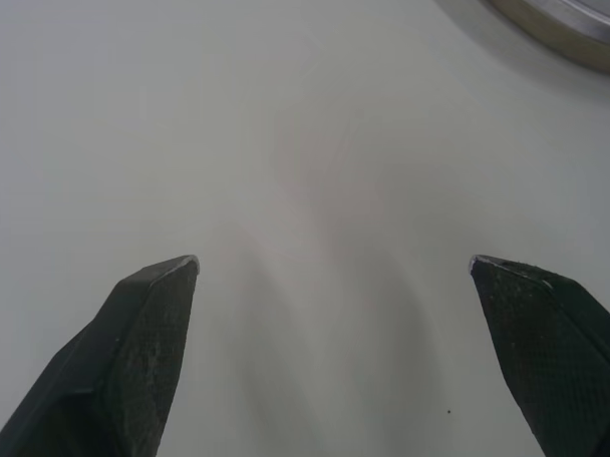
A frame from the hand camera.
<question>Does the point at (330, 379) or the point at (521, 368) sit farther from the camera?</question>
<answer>Between the point at (330, 379) and the point at (521, 368), the object deeper in the scene is the point at (330, 379).</answer>
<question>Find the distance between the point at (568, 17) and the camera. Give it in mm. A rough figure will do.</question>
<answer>As far as I can tell, the point at (568, 17) is 135 millimetres from the camera.</answer>
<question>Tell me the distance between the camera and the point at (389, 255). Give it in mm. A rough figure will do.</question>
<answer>The image puts the point at (389, 255) at a depth of 144 millimetres.</answer>
